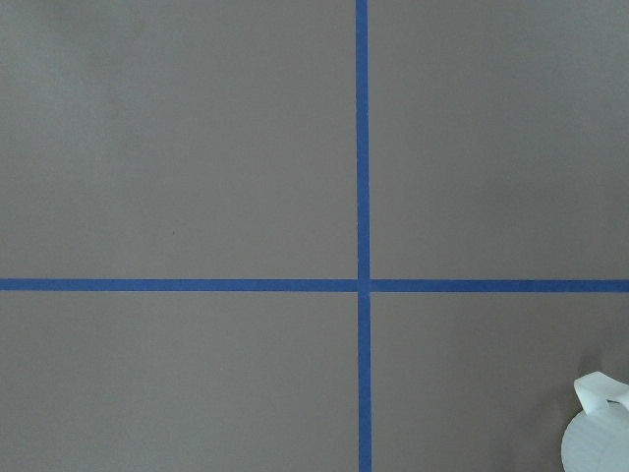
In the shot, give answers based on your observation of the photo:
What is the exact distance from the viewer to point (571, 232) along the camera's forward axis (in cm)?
36.3

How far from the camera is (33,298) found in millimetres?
385

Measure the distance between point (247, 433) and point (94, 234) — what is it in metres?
0.207

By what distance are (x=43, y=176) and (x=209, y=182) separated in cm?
14.6

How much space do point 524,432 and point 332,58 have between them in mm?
338

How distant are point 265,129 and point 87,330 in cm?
22.4

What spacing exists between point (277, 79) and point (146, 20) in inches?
5.07

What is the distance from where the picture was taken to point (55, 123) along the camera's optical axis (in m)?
0.396

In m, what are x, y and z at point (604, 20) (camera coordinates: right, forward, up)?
(0.240, 0.375, 0.181)

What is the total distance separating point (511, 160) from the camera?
0.371 metres

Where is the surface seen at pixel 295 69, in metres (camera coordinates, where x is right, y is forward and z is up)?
(-0.017, 0.388, 0.144)

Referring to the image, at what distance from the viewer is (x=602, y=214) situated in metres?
0.363

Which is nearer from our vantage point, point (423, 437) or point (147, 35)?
point (423, 437)

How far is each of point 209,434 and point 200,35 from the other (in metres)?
0.334

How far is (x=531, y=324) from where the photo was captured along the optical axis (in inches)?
14.16

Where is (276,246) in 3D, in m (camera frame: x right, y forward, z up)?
(-0.032, 0.376, -0.006)

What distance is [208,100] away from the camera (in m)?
0.390

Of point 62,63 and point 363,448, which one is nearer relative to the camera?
point 363,448

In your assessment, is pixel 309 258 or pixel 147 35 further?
pixel 147 35

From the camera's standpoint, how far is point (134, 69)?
1.299 feet

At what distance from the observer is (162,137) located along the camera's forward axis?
0.389 m
